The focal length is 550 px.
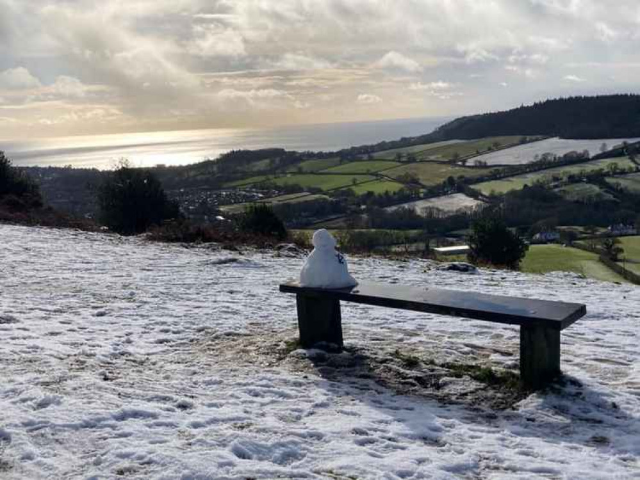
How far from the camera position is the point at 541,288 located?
11969mm

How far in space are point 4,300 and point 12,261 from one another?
12.9 feet

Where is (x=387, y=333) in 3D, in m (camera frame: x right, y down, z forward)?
(0.92, 1.27, 7.53)

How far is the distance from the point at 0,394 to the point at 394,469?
137 inches

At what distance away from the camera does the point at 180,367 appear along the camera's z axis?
6109mm

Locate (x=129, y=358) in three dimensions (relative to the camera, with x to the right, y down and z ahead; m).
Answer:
(-2.18, 1.35, 6.28)

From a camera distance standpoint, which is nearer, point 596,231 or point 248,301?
point 248,301

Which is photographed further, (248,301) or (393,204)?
(393,204)

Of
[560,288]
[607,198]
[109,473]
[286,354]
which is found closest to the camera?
[109,473]

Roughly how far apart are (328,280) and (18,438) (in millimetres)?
3608

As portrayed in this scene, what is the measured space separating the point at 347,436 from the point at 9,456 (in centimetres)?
244

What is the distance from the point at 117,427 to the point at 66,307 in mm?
4741

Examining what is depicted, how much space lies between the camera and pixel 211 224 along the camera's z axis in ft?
65.2

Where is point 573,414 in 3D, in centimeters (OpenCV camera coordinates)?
(229, 157, 496)

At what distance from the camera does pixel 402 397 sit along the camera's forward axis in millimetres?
5418

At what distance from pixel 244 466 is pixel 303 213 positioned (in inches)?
2402

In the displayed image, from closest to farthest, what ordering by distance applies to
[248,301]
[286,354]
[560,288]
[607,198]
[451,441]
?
1. [451,441]
2. [286,354]
3. [248,301]
4. [560,288]
5. [607,198]

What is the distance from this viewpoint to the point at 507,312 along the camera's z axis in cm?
541

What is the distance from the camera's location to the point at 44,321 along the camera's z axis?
7574 millimetres

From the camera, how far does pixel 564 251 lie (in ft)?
146

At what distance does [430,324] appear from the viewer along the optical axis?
26.2 feet

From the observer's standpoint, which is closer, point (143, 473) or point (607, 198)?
point (143, 473)

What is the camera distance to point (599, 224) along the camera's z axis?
63594mm
